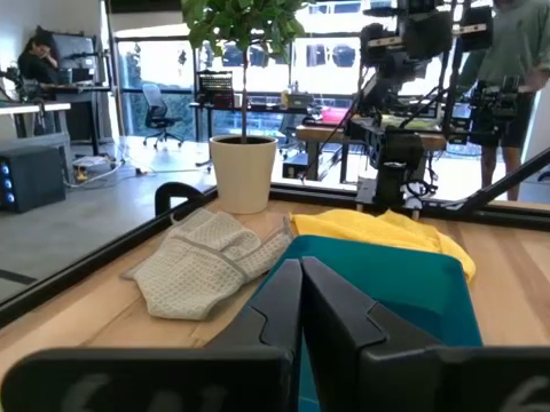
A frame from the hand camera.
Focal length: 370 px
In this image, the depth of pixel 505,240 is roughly 2 ft.
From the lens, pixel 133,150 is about 15 ft away.
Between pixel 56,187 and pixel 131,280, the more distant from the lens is pixel 56,187.
